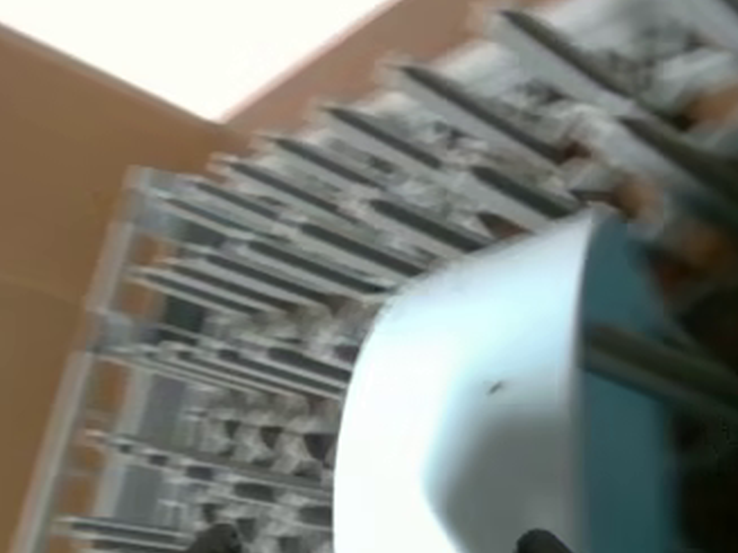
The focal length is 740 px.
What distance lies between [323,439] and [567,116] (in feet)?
0.642

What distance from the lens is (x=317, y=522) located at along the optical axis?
0.357 metres

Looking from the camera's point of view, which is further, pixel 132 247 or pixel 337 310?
pixel 132 247

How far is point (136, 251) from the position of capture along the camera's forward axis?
53.5cm

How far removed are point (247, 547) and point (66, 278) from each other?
1.294ft

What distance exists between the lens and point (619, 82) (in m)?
0.237

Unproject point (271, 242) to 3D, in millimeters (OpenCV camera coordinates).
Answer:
(-58, -20, 444)

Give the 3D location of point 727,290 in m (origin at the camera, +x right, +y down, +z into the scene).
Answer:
(0.110, 0.004, 0.222)

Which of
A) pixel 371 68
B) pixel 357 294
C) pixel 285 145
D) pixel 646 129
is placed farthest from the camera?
pixel 371 68

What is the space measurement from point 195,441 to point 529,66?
1.211 feet

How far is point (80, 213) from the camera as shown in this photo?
705 mm

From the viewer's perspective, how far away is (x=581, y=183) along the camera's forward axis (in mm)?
285

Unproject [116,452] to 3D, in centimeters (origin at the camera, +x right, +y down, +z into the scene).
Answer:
(-17.5, 12.2, 50.6)

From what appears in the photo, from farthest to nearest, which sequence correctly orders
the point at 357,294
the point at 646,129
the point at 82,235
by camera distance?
the point at 82,235 → the point at 357,294 → the point at 646,129

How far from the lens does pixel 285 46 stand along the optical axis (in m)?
0.615

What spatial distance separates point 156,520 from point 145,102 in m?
0.432

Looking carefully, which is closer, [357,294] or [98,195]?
[357,294]

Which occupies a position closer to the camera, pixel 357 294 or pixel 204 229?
pixel 357 294

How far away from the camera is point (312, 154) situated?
369 millimetres

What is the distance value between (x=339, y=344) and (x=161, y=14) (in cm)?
37.6

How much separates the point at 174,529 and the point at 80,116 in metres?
0.423

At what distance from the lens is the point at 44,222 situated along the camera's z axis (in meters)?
0.688

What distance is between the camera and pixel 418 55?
457mm
